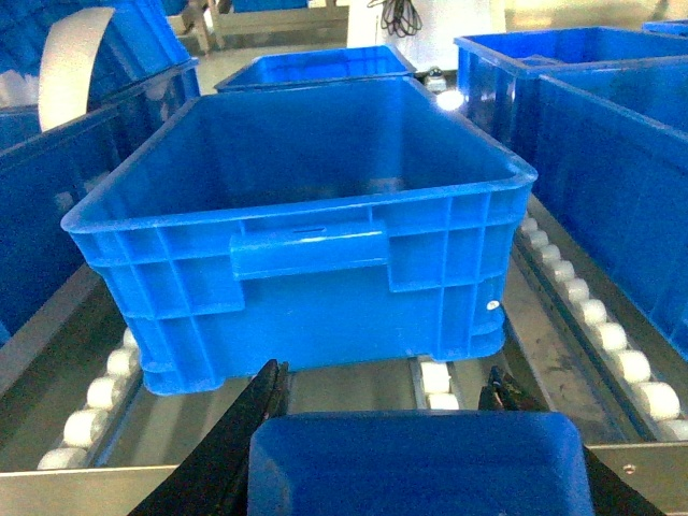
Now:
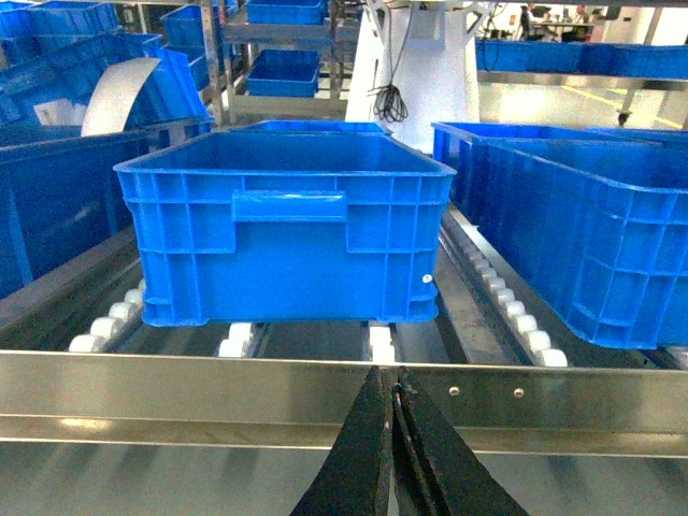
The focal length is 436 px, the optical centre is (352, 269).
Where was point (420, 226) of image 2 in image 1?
[487, 249]
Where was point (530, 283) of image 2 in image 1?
[611, 274]
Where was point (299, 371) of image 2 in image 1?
hidden
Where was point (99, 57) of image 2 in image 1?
[38, 11]
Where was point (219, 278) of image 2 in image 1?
[230, 336]
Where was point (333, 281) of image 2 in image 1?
[374, 323]
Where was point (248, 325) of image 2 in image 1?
hidden
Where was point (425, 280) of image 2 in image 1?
[490, 306]
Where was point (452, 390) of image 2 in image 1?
hidden
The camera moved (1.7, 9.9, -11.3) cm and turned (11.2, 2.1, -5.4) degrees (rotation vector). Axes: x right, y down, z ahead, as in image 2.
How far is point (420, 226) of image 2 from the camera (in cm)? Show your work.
Same point in image 1: (487, 249)
Lens distortion: small
With the camera's turn undone = (487, 249) rotated by (-11.2, -2.1, 5.4) degrees = (469, 347)
Disparity in y = 347 − 226 = 121 px
Pixels from centre = 347 − 269 = 78 px
Depth = (focal length × move down − pixels from centre × move ahead) / disparity = (436 × 9.9 − 78 × (-11.3)) / 121 = (4316.4 − (-881.4)) / 121 = 5197.8 / 121 = 43.0 cm
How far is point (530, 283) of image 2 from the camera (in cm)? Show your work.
Same point in image 1: (611, 274)
Lens distortion: small
With the camera's turn undone = (611, 274) rotated by (-11.2, -2.1, 5.4) degrees = (591, 383)
Disparity in y = 383 − 283 = 100 px
Pixels from centre = 383 − 269 = 114 px
Depth = (focal length × move down − pixels from centre × move ahead) / disparity = (436 × 9.9 − 114 × (-11.3)) / 100 = (4316.4 − (-1288.2)) / 100 = 5604.6 / 100 = 56.0 cm
